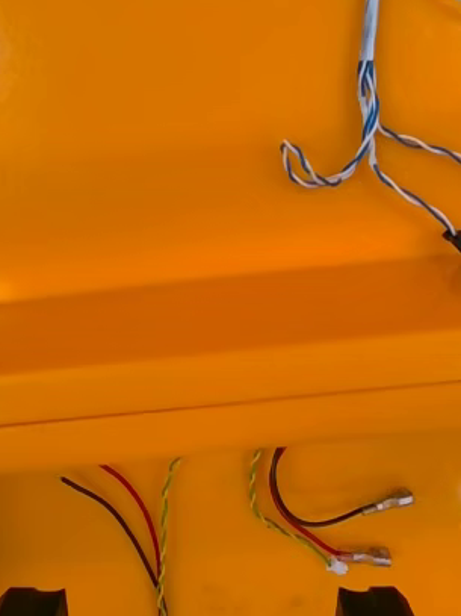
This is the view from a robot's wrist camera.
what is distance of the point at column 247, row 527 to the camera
9.9 inches
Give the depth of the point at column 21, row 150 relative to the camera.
8.2 inches
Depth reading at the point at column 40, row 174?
8.3 inches
